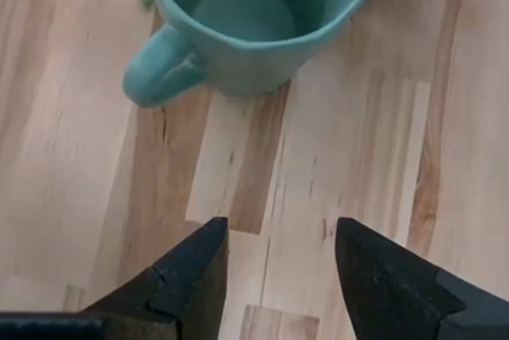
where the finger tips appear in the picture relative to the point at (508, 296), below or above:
Above.
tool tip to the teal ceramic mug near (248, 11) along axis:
16 centimetres.
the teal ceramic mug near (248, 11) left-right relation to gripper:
Left.
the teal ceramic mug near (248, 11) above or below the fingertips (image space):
Above.
